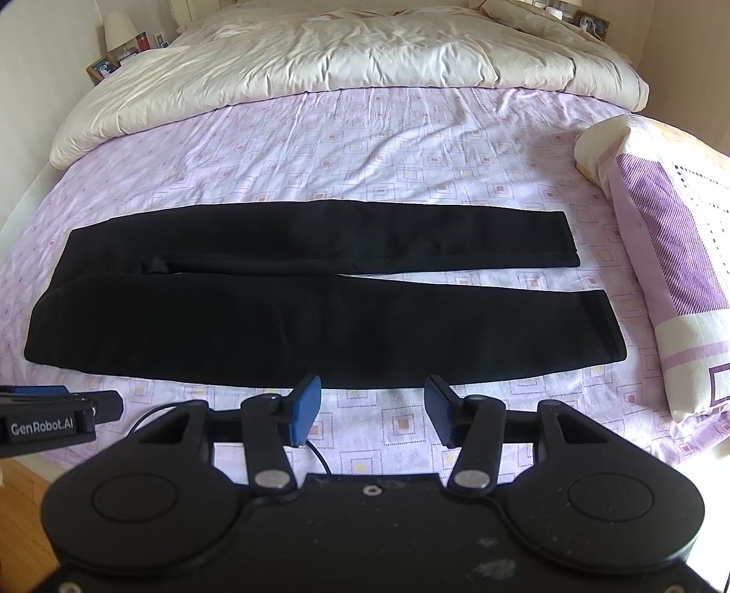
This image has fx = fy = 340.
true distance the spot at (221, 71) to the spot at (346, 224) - 622 millimetres
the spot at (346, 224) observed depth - 428 millimetres
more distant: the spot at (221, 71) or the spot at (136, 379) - the spot at (221, 71)
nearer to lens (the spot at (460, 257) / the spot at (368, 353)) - the spot at (368, 353)
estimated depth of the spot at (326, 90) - 668 millimetres
